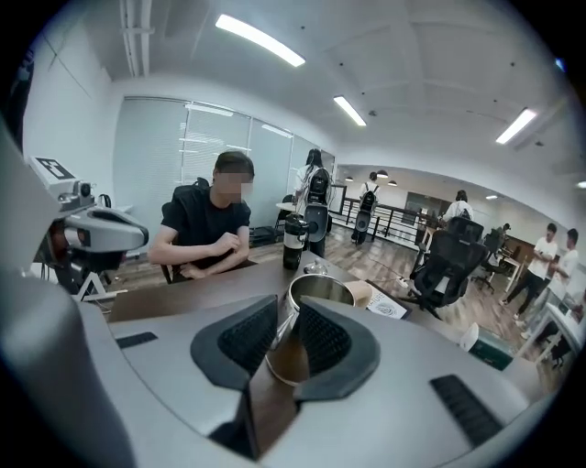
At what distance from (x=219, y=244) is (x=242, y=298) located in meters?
0.33

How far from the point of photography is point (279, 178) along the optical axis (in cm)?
298.0

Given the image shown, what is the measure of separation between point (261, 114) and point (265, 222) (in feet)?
7.45

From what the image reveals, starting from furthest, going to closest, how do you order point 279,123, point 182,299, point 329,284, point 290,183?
1. point 290,183
2. point 279,123
3. point 182,299
4. point 329,284

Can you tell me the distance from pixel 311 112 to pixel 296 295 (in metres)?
4.24

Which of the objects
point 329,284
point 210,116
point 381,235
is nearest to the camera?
point 329,284

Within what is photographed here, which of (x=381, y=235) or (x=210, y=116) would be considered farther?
(x=381, y=235)

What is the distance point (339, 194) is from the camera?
2013 millimetres

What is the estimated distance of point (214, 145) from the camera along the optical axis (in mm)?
1866

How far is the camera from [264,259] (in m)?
2.16

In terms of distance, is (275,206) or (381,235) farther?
(381,235)

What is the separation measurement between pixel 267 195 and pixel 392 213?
3.79m

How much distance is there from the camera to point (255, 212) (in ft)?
9.35

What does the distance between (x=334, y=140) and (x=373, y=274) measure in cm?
410.4

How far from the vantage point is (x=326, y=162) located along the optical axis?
400.9 centimetres

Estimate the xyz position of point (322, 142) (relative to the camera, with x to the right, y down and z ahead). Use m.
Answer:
(0.865, -2.659, 3.541)

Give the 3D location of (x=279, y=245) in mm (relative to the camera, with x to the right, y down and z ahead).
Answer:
(-270, 235, 2704)

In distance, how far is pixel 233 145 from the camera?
208.0 centimetres

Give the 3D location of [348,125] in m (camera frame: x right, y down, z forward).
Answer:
(1.816, -3.483, 3.575)

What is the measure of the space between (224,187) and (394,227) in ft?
15.93

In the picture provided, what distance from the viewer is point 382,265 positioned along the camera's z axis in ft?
7.51

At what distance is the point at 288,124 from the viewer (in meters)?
2.64

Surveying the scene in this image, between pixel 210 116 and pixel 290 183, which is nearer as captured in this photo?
pixel 210 116
